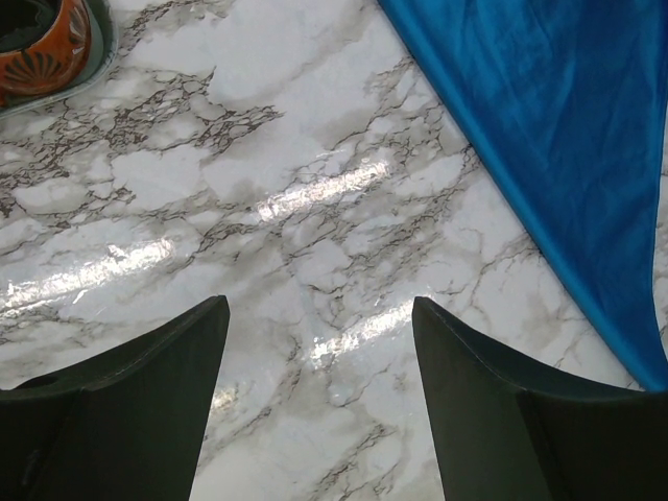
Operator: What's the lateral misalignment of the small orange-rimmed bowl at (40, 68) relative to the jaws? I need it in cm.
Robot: left by 15.6 centimetres
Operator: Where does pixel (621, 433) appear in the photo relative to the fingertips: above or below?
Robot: below
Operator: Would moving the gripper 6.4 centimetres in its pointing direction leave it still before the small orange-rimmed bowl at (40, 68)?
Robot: yes
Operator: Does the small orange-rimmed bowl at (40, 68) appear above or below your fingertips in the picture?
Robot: above
